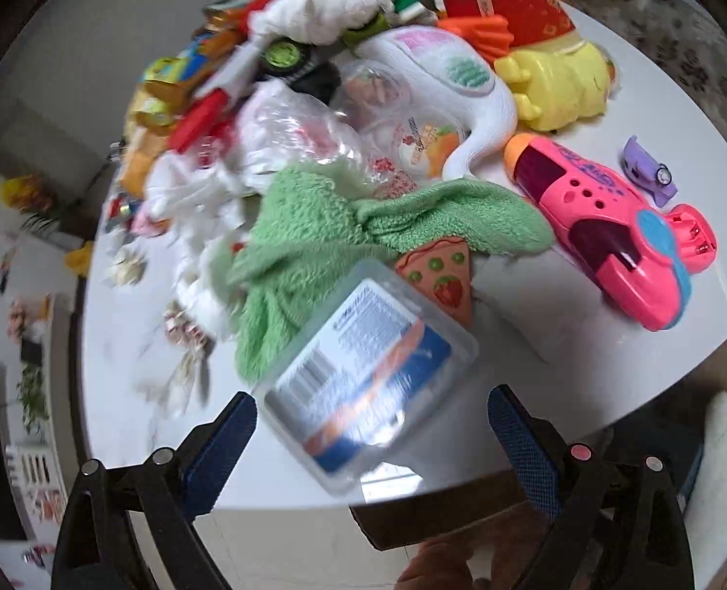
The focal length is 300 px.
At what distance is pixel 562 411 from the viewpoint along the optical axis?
11.2cm

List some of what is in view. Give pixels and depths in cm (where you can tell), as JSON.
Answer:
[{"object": "green towel", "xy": [350, 227], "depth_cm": 12.1}, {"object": "white table", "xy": [588, 363], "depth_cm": 11.4}, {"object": "purple toy car", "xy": [646, 169]}, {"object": "pizza-slice toy", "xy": [442, 276], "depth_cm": 12.5}, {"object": "pink toy", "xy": [612, 232], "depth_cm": 9.1}]

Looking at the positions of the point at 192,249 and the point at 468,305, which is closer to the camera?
the point at 468,305

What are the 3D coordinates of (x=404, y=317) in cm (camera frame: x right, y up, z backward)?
(1.6, -0.9, -11.3)

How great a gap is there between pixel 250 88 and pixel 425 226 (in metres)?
0.127

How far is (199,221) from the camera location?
0.500 feet

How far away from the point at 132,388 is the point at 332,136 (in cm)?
26.0

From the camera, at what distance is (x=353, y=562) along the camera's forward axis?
701mm

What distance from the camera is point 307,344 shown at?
0.121 meters

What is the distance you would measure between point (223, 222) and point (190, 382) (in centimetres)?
11.3

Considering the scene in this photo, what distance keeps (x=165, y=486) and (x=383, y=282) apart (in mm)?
104

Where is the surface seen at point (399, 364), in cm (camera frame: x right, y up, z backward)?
(1.3, -2.6, -10.8)

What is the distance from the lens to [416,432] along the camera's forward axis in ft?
0.429

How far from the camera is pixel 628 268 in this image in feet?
0.284

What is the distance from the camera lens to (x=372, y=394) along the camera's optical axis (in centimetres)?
10.8

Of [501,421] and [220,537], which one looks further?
[220,537]

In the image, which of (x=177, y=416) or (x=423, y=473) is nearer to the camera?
(x=423, y=473)

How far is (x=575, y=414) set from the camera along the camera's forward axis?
0.109 meters
